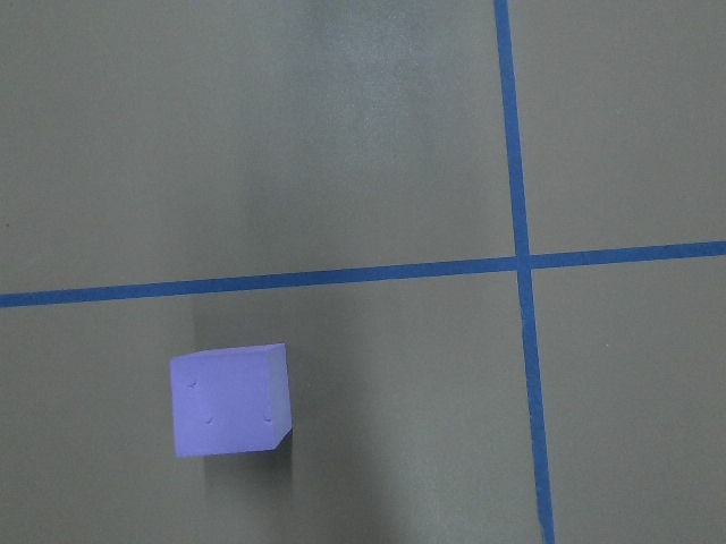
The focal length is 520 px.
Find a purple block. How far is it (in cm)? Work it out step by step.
Location: (230, 393)
Opposite edges: (173, 405), (288, 395)
Span in pixels = √((288 - 173)² + (405 - 395)²) = 115 px
True span ≈ 7.4 cm
Distance from the camera = focal length · true span / span in pixels = 520 · 7.4 / 115 = 33.5 cm
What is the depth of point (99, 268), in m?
0.391
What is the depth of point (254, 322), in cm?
38.3
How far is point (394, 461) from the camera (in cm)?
37.2
